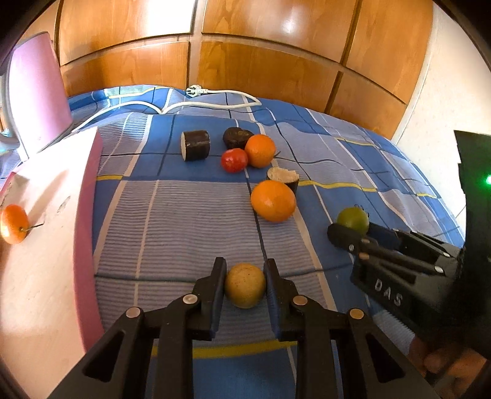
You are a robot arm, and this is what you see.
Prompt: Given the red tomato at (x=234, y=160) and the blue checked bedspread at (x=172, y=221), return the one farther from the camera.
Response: the red tomato

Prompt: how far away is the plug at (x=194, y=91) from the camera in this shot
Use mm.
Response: 350 millimetres

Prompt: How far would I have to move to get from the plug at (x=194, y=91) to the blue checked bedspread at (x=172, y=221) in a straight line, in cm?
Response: 35.5 centimetres

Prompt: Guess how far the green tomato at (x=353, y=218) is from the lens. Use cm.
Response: 14.5 centimetres

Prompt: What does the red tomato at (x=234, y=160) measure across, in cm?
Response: 2.9 centimetres

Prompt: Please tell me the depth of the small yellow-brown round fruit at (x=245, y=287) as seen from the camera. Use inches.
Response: 3.8 inches

